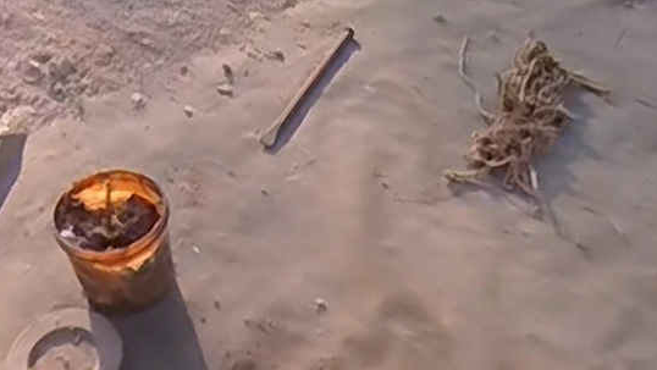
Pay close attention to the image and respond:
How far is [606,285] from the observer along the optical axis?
0.93 meters

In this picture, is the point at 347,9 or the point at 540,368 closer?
the point at 540,368

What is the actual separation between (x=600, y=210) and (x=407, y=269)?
27.5cm

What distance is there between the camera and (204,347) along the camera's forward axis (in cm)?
89.2

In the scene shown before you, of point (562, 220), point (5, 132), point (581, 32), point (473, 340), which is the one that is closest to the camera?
point (473, 340)

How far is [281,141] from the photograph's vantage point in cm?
108.9

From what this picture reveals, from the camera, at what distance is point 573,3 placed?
51.05 inches

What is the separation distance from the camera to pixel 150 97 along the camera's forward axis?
1163mm

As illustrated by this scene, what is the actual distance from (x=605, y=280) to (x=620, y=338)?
9.1cm

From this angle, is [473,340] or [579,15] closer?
[473,340]

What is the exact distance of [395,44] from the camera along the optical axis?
3.971 feet

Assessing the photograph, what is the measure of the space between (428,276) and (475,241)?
8.6 cm

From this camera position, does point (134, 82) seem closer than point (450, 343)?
No

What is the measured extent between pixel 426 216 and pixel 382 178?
8.1 cm

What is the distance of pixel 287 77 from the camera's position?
3.854 ft

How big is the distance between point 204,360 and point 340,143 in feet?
1.19

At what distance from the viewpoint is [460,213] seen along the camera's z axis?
1.01 metres

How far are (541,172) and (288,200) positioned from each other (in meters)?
0.34

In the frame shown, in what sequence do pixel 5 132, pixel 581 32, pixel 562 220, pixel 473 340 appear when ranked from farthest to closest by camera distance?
pixel 581 32 → pixel 5 132 → pixel 562 220 → pixel 473 340

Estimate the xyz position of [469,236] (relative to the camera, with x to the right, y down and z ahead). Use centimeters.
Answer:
(17.8, 6.5, 98.3)

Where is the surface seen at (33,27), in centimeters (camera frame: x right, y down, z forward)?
(-48.0, -25.7, 126.5)

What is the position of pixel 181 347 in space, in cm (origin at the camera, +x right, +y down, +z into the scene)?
(-16.7, 18.5, 88.7)

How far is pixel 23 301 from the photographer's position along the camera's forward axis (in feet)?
3.03
